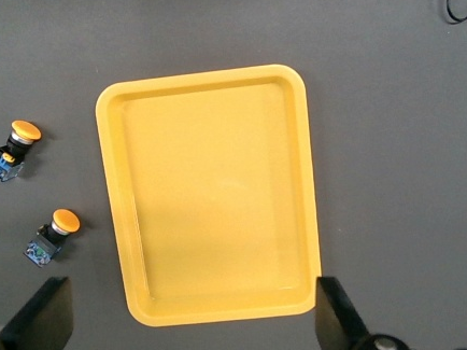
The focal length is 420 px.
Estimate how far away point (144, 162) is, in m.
0.566
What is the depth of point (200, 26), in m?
0.537
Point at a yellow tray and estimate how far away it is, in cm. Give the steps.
Position in the image: (210, 197)
Opposite edges: (197, 74), (225, 321)
Span in the image = sqrt((225 - 197)^2 + (321 - 74)^2) = 249 px
Real span: about 33.5 cm
Distance from the camera = focal length * real span / span in the image = 420 * 33.5 / 249 = 56.5 cm
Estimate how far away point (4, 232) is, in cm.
59.8
